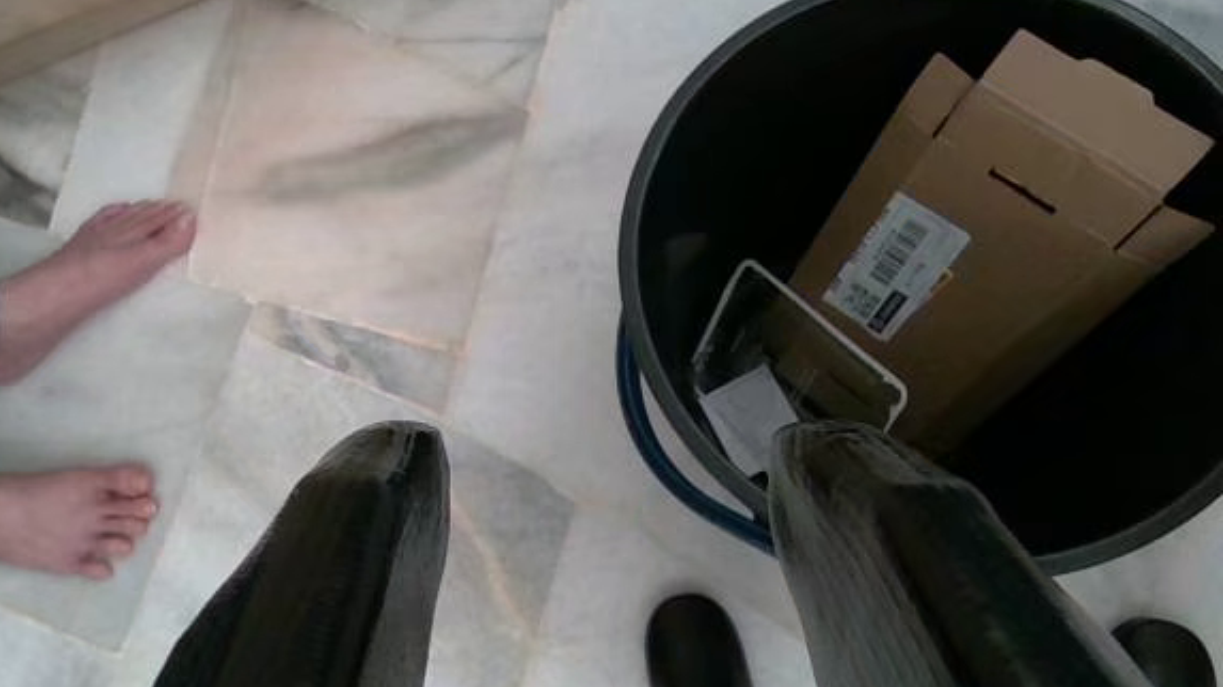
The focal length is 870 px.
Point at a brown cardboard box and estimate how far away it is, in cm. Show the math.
Pixel: (1002, 216)
Endpoints: (846, 332), (1141, 88)
Apparent size = sqrt((1141 - 846)**2 + (332 - 88)**2) = 383 px
True size ~ 21.6 cm
Distance = focal length * true size / apparent size = 870 * 21.6 / 383 = 49.1 cm
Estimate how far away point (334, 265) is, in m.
0.761
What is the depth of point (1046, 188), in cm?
44.4
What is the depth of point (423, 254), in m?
0.748
